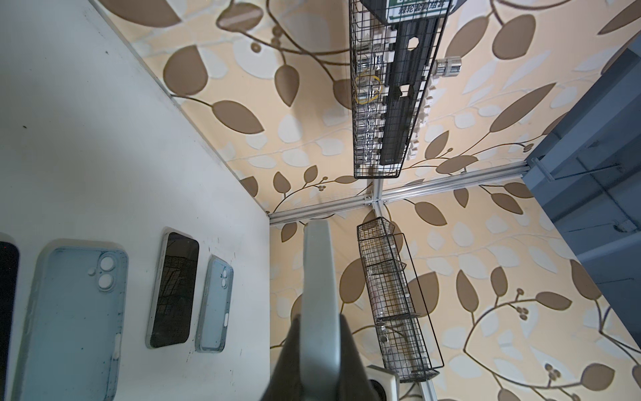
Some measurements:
Operator: Distance of the point at 395,112 from camera < 20 cm?
Robot: No
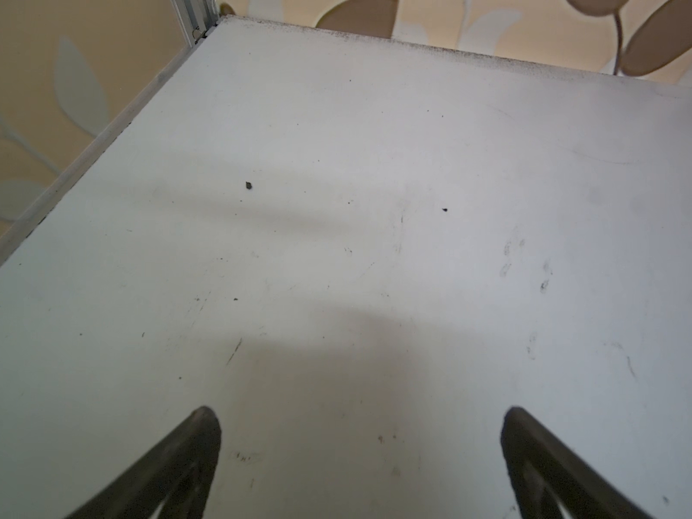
Operator: Distance of the point at 402,266 from camera < 40 cm?
Robot: Yes
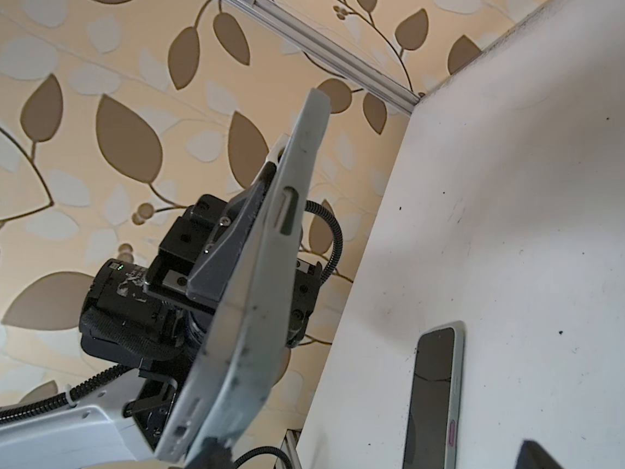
Operator: Distance of the point at 283,249 from camera < 6 cm?
Robot: No
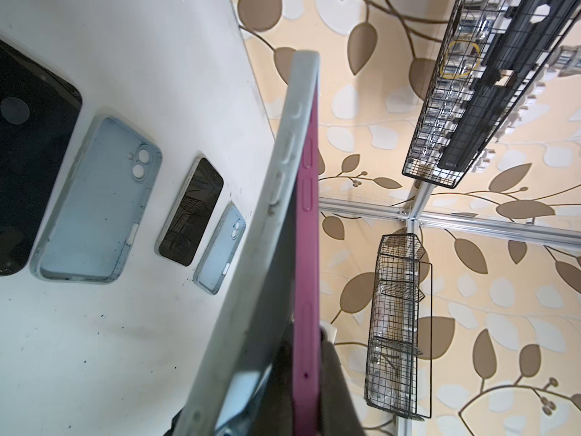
Operator: Distance of the point at 450,418 from camera < 30 cm?
Robot: No
